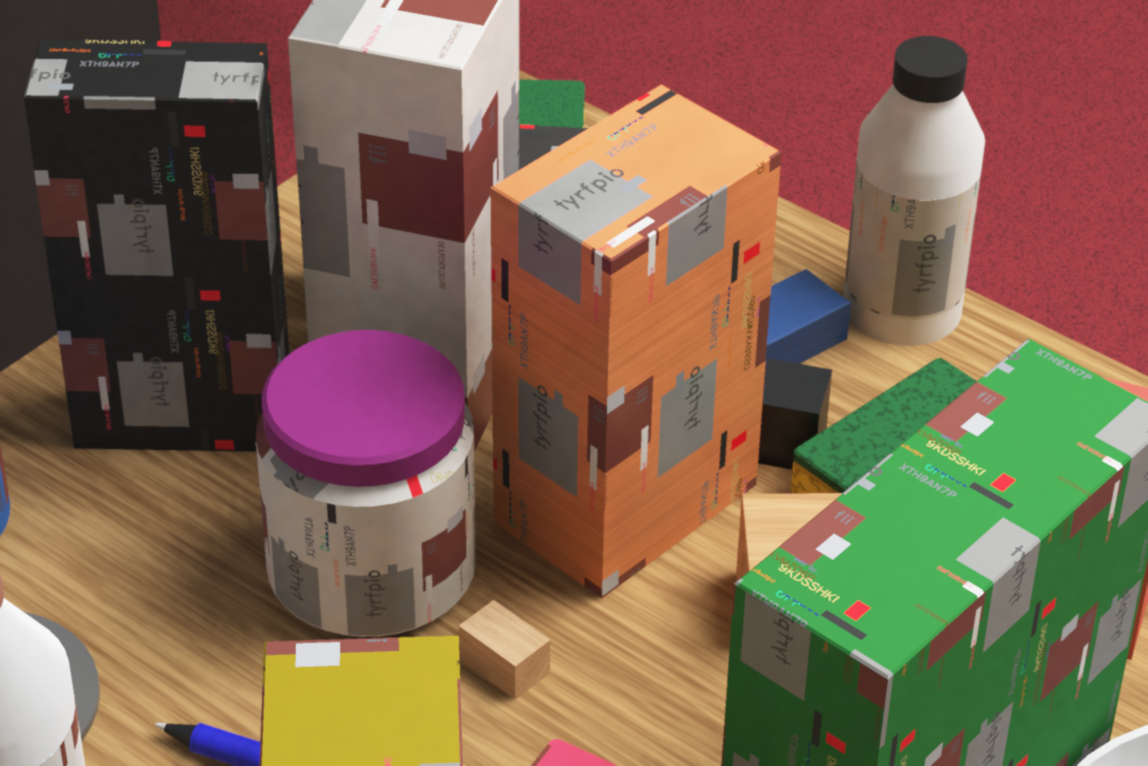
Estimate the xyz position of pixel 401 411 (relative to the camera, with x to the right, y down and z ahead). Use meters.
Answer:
(-0.065, 0.011, 1.055)

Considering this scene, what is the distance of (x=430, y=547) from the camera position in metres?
1.071

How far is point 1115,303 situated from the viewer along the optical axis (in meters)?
2.216

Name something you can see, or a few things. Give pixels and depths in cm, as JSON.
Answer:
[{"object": "bottle", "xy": [915, 199], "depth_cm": 118.1}, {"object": "jar", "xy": [367, 483], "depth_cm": 104.2}]

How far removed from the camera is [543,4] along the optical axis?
2523mm

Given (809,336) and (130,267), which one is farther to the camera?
(809,336)

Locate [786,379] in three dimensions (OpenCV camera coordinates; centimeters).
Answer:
(8.8, -0.1, 116.6)

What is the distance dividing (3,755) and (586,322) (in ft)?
0.877

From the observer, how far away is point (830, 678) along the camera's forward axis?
840 millimetres

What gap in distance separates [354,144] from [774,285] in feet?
0.764

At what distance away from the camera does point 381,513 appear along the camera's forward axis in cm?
104.8

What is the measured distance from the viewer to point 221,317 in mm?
1129

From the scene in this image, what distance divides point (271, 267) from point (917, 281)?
284 millimetres

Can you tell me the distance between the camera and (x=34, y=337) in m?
1.624

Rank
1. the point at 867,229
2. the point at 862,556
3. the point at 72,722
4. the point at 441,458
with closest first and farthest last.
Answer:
the point at 862,556 → the point at 72,722 → the point at 441,458 → the point at 867,229

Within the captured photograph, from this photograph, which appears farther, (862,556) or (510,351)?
(510,351)

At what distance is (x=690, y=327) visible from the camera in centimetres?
106.5

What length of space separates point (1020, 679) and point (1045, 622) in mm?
21
